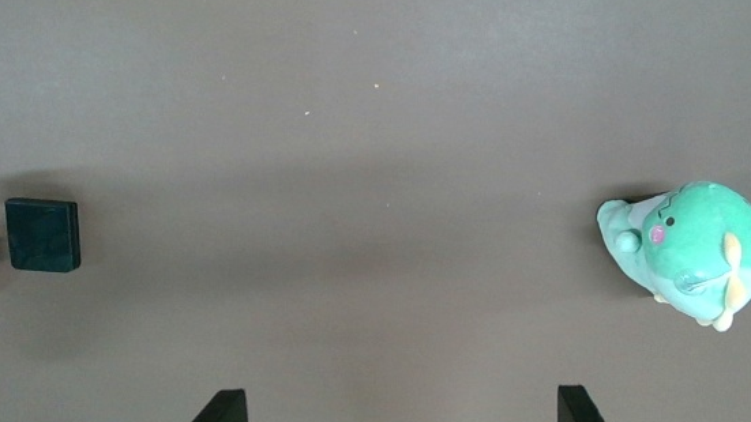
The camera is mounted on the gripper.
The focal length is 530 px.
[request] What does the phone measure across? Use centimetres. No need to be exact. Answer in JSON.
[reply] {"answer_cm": 8}
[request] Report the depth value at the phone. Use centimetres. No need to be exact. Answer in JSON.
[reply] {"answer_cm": 60}
